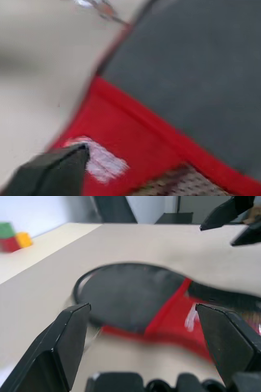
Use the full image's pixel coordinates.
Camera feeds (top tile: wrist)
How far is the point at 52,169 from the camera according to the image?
80 millimetres

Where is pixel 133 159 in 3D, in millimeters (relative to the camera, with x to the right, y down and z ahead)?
(2, 35, 211)

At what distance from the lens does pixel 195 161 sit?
20.5 cm

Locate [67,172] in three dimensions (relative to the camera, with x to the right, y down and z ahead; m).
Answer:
(-0.014, 0.017, 0.087)

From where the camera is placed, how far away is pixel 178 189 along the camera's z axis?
199mm

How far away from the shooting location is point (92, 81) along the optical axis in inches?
9.61

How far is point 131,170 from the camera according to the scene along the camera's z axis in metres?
0.207

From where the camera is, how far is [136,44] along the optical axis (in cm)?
26.0

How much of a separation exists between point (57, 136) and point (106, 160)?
0.175ft

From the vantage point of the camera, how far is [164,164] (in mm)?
207

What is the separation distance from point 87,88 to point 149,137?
2.15 inches

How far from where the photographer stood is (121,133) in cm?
22.0

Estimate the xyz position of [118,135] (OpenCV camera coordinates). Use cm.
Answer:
(-0.7, 2.2, 22.0)

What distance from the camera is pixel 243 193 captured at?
0.189 metres

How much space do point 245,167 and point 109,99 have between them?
0.295 ft
